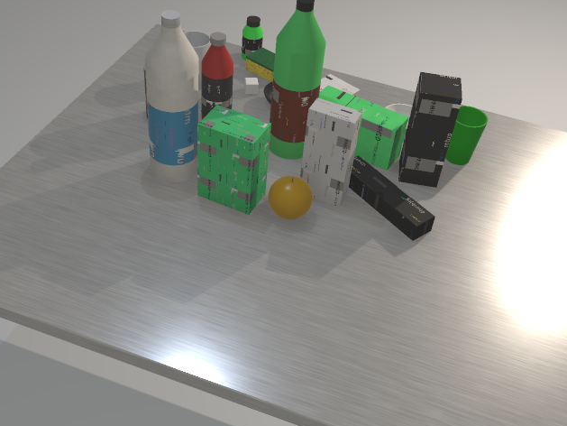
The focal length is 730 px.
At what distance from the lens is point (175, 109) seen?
48.54 inches

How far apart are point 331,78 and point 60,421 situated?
982 millimetres

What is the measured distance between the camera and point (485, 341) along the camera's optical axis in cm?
112.5

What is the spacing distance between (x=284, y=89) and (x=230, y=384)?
0.549m

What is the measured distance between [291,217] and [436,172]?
0.304 metres

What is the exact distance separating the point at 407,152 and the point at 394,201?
10.9 centimetres

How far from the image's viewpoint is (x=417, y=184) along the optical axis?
1.392m

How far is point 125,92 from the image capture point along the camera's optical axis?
5.047ft

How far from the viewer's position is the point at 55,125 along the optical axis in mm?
1435

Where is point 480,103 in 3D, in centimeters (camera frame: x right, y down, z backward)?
(75.4, -42.0, -279.7)

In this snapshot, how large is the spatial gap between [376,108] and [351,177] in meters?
0.153

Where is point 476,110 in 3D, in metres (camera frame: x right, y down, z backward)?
(0.376, -0.200, -1.422)

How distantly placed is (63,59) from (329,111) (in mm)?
1853

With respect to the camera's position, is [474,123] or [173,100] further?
[474,123]

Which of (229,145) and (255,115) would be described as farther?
(255,115)

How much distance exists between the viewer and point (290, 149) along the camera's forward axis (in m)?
1.402

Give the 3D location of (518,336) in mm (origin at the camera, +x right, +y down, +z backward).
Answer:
(367, 192, -1138)

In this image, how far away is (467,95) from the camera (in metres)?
2.832

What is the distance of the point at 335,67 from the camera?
9.526 feet

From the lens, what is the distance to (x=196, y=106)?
1.262 m

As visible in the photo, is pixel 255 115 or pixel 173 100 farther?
pixel 255 115
